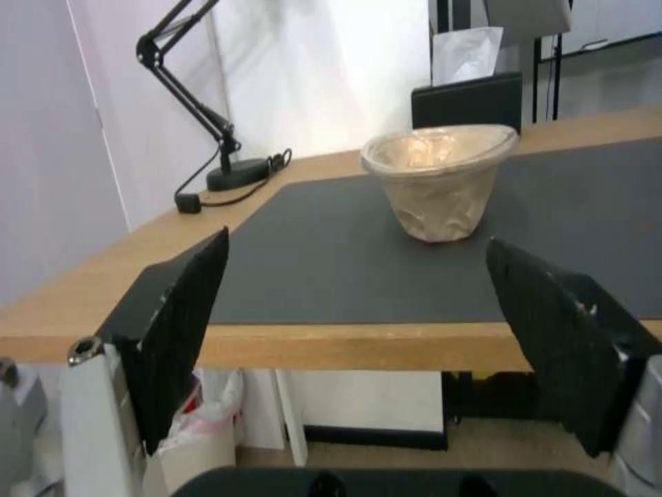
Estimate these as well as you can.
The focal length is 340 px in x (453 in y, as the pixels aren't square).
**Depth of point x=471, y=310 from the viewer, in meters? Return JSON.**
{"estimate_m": 0.239}

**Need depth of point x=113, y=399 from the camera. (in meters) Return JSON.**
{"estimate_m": 0.067}

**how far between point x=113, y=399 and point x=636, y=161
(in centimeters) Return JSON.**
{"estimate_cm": 56.7}

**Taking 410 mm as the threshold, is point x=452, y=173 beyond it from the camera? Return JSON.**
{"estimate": false}

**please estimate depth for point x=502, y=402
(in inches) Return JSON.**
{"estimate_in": 45.1}

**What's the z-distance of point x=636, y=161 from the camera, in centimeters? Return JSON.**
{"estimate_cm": 42.0}

